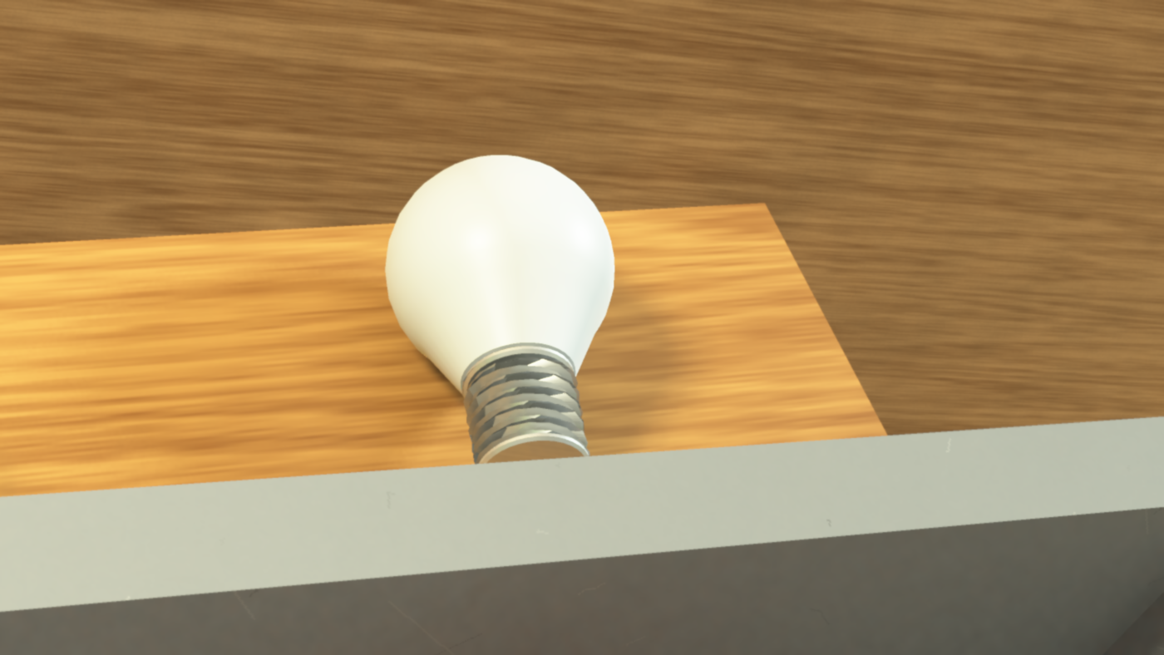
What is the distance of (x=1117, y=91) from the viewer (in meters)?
0.962

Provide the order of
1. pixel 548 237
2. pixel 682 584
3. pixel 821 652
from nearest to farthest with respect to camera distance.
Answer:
pixel 682 584
pixel 821 652
pixel 548 237

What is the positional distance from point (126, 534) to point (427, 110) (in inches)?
22.01

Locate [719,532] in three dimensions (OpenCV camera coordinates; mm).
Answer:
(16, 24, 361)

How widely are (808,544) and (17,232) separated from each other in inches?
21.33

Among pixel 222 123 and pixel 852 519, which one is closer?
pixel 852 519

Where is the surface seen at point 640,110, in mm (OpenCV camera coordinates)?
(17, -64, 904)

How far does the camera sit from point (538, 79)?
2.886ft

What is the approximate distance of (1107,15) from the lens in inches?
36.53

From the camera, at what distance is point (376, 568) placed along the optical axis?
33.6 centimetres

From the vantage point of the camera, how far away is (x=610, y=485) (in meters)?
0.359

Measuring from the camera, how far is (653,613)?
1.208 feet

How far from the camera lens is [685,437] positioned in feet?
1.565

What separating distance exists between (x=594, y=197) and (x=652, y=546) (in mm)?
582

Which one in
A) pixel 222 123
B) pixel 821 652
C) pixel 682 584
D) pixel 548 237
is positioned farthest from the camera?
pixel 222 123

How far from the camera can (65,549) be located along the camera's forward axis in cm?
32.1

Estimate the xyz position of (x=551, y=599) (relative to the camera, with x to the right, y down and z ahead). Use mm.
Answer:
(-4, 32, 355)

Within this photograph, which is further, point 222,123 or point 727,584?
point 222,123

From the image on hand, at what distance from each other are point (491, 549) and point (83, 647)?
0.158 feet

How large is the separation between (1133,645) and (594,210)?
10.1 centimetres

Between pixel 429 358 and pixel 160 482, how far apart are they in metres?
0.048

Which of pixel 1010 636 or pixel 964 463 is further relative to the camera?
pixel 1010 636

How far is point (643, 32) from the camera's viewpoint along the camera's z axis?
87.5cm
